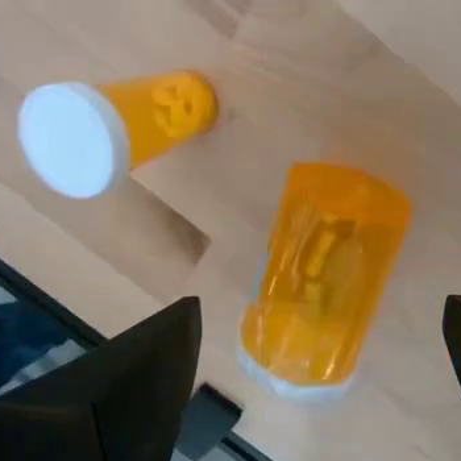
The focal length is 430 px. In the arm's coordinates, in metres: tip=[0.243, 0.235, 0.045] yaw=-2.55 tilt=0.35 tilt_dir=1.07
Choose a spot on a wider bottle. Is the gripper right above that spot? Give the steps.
Wider bottle: pixel (324, 278)
Going straight down, the gripper lands at: (334, 274)
Error right in the image ≈ -0.003 m
Error up in the image ≈ -0.002 m
Image right, in the arm's axes = (cos(yaw), sin(yaw)) = (cos(-2.55), sin(-2.55)) = (-0.830, -0.558)
Image up, in the arm's axes = (-sin(yaw), cos(yaw)) = (0.558, -0.830)
Move = error right × image right + error up × image up = -0.003 × (-0.830, -0.558) + (-0.002) × (0.558, -0.830) = (0.001, 0.003) m
Goal = tip + move = (0.243, 0.235) + (0.001, 0.003) = (0.244, 0.238) m
Length of the move = √(0.001² + 0.003²) = 0.003 m
Lined up (within 0.02 m)? 0.003 < 0.02, so yes
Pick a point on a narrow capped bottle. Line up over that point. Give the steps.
Narrow capped bottle: pixel (108, 125)
Going straight down, the gripper lands at: (334, 274)
Error right in the image ≈ -0.048 m
Error up in the image ≈ 0.045 m
Image right, in the arm's axes = (cos(yaw), sin(yaw)) = (cos(-2.55), sin(-2.55)) = (-0.830, -0.558)
Image up, in the arm's axes = (-sin(yaw), cos(yaw)) = (0.558, -0.830)
Move = error right × image right + error up × image up = -0.048 × (-0.830, -0.558) + 0.045 × (0.558, -0.830) = (0.065, -0.011) m
Goal = tip + move = (0.243, 0.235) + (0.065, -0.011) = (0.308, 0.224) m
Length of the move = √(0.065² + (-0.011)²) = 0.066 m
Lined up to begin with (within 0.02 m)? 0.066 ≥ 0.02, so no
